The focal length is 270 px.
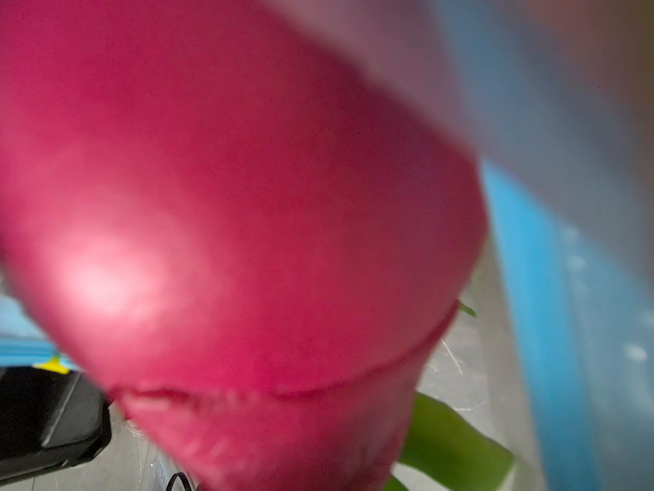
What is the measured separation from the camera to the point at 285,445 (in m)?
0.06

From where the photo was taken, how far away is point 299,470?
6.2cm

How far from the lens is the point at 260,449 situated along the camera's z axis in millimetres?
60

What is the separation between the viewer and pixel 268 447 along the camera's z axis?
6.1 cm

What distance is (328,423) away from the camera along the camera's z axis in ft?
0.22
